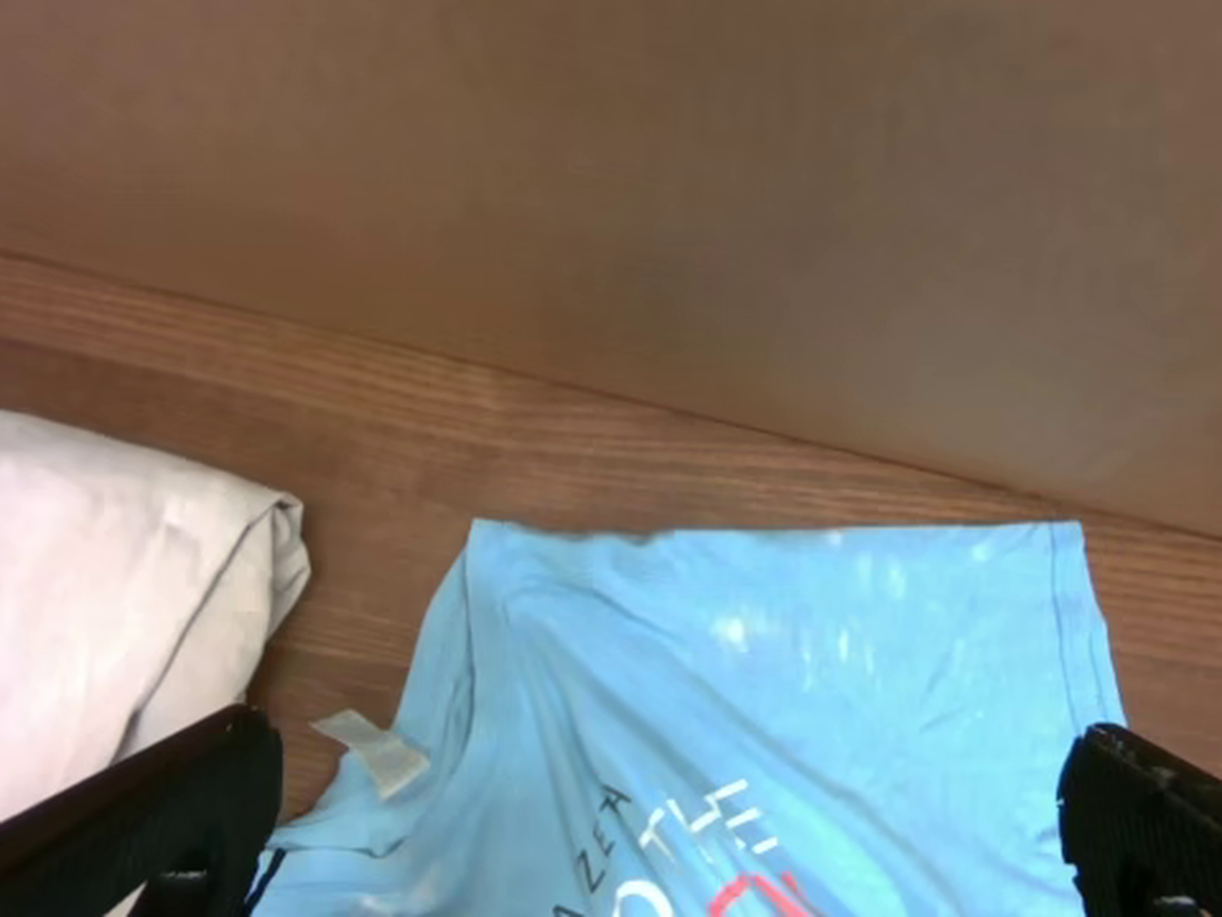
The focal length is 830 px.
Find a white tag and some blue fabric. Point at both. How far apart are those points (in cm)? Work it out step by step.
White tag: pixel (395, 762), depth: about 37.4 cm
Blue fabric: pixel (744, 722), depth: about 40.1 cm
Offset across the image: about 16.1 cm
Depth offset = 40.1 - 37.4 = 2.7 cm
Straight-line distance = sqrt(offset across the image^2 + depth offset^2) = sqrt(16.1^2 + 2.7^2) = 16.3 cm
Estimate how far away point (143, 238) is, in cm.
39.4
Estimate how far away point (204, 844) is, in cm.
8.2
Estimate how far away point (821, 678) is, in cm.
41.3
